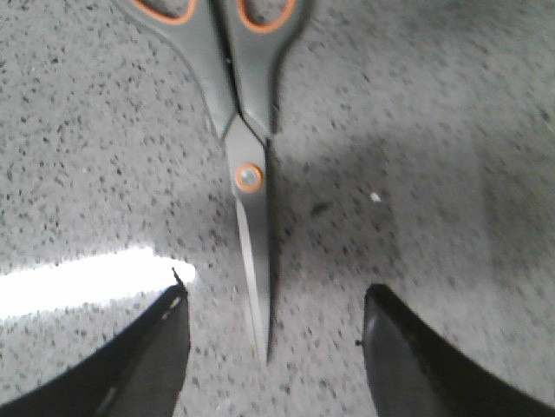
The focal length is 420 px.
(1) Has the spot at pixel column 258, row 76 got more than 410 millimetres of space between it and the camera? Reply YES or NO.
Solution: NO
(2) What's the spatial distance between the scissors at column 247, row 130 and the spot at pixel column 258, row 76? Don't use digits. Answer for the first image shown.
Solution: twenty-two millimetres
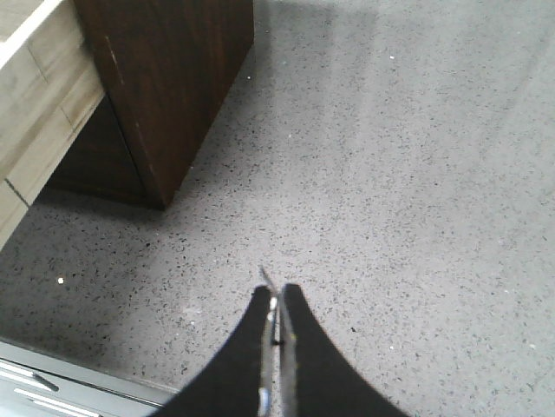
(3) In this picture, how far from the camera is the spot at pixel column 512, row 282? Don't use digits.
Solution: three hundred millimetres
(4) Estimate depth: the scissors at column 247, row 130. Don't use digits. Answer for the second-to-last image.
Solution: one hundred sixty-seven millimetres
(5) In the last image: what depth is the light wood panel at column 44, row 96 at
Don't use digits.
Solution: two hundred four millimetres
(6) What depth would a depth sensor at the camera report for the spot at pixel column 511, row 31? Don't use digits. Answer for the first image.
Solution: one hundred seventy-one millimetres
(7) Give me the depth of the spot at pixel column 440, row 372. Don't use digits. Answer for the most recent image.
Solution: two hundred sixty-five millimetres
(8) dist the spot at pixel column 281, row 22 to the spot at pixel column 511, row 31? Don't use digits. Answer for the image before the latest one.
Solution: ninety-two millimetres
